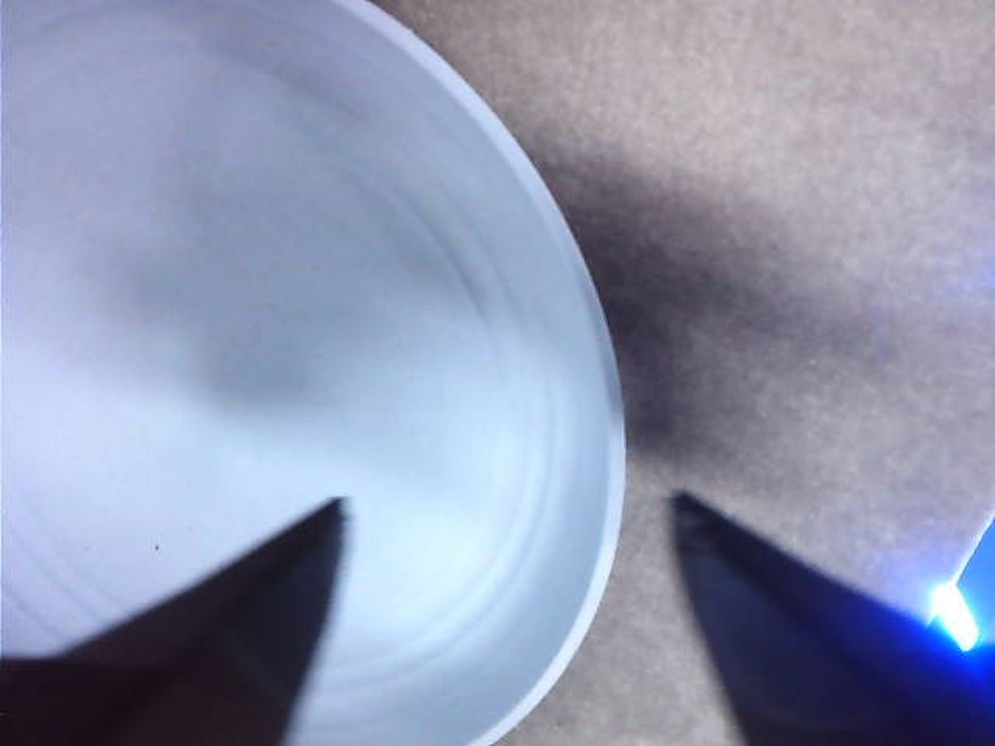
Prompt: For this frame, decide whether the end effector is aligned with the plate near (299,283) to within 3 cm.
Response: No

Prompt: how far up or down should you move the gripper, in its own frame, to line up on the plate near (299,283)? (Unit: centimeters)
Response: up: 3.2

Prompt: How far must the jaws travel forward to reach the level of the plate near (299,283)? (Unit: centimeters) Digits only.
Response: 6.0

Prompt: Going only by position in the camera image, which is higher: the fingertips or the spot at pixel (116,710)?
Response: The fingertips

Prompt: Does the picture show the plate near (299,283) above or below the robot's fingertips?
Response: Above

